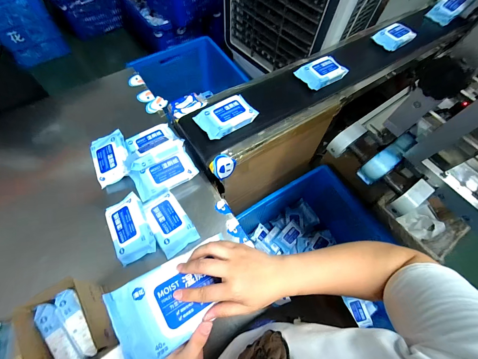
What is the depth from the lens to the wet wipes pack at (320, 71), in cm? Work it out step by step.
Edge pixels: (293, 73), (348, 70)
Physical span parallel to the image plane ≈ 20.9 cm
Span in the image = √((348 - 293)² + (73 - 70)²) = 55 px
Focal length ≈ 220 px
Depth = focal length · physical span / span in the image = 220 · 20.9 / 55 = 83.6 cm
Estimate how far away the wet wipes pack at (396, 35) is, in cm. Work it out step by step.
Edge pixels: (371, 38), (416, 34)
Physical span parallel to the image plane ≈ 19.8 cm
Span in the image = √((416 - 371)² + (38 - 34)²) = 45 px
Depth = focal length · physical span / span in the image = 220 · 19.8 / 45 = 96.8 cm
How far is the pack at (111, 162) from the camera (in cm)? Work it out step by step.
Edge pixels: (104, 136), (116, 182)
Physical span parallel to the image plane ≈ 15.6 cm
Span in the image = √((116 - 104)² + (182 - 136)²) = 48 px
Depth = focal length · physical span / span in the image = 220 · 15.6 / 48 = 71.5 cm
